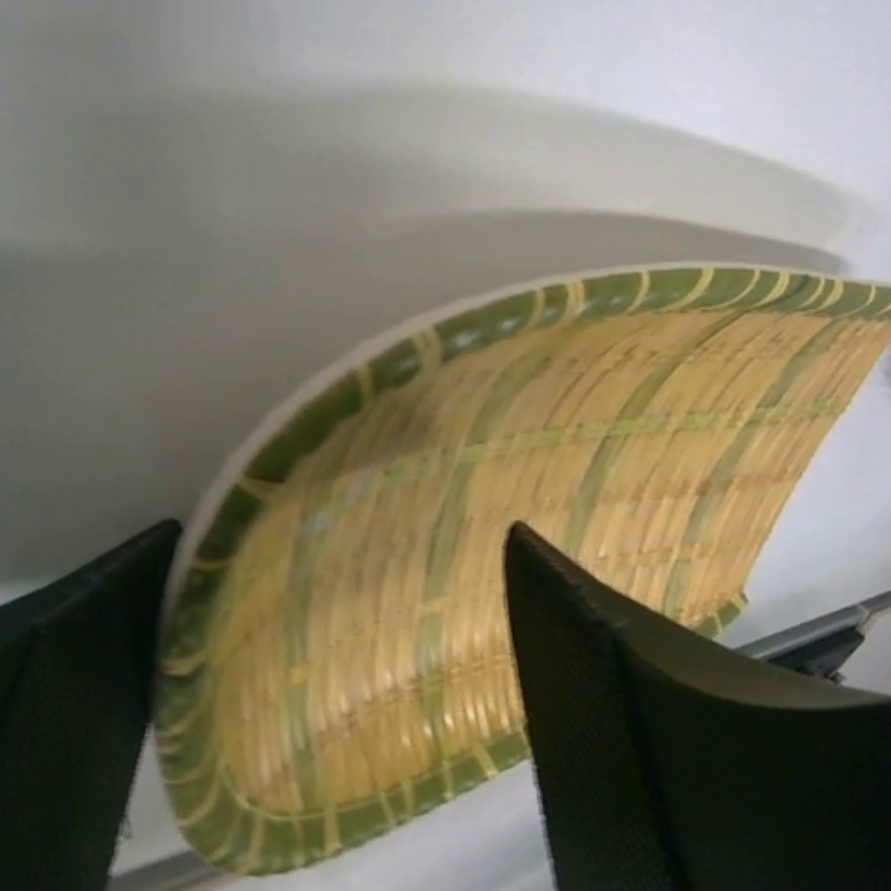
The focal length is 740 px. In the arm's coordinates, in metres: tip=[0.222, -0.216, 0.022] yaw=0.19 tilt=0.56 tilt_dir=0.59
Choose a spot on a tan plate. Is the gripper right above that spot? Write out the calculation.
Tan plate: at (638, 414)
Spot straight below the gripper: (326, 518)
Error right in the picture ≈ 0.085 m
Error up in the picture ≈ -0.001 m
Picture right, in the arm's axes = (cos(yaw), sin(yaw)) = (cos(0.19), sin(0.19)) = (0.982, 0.189)
Picture up, in the arm's axes = (-sin(yaw), cos(yaw)) = (-0.189, 0.982)
Move = error right × picture right + error up × picture up = 0.085 × (0.982, 0.189) + (-0.001) × (-0.189, 0.982) = (0.084, 0.015) m
New position = tip + move = (0.222, -0.216) + (0.084, 0.015) = (0.306, -0.201) m
Length of the move = √(0.084² + 0.015²) = 0.085 m
Lined up (within 0.02 m)? 0.085 ≥ 0.02, so no
